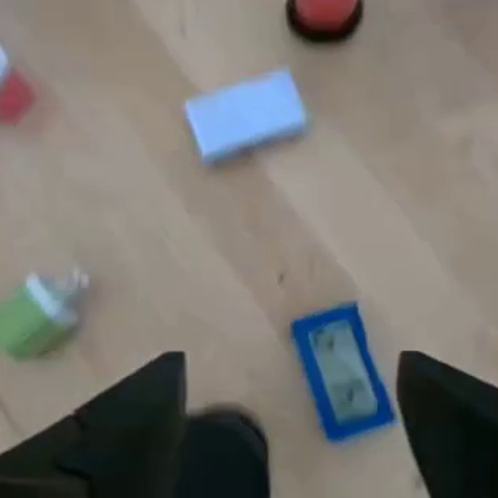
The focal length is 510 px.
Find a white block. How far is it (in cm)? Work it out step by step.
Pixel: (246, 115)
Edge pixels: (192, 133), (299, 98)
Apparent span = √((299 - 192)² + (133 - 98)²) = 113 px
True span ≈ 6.2 cm
Depth = focal length · true span / apparent span = 510 · 6.2 / 113 = 28.0 cm
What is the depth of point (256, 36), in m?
0.308
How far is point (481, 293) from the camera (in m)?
0.271
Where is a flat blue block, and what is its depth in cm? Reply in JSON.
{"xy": [342, 373], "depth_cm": 25.2}
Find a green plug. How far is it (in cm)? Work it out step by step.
Pixel: (32, 313)
Edge pixels: (0, 348), (85, 274)
Apparent span = √((85 - 0)² + (348 - 274)²) = 113 px
True span ≈ 5.9 cm
Depth = focal length · true span / apparent span = 510 · 5.9 / 113 = 26.6 cm
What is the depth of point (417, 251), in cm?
27.7
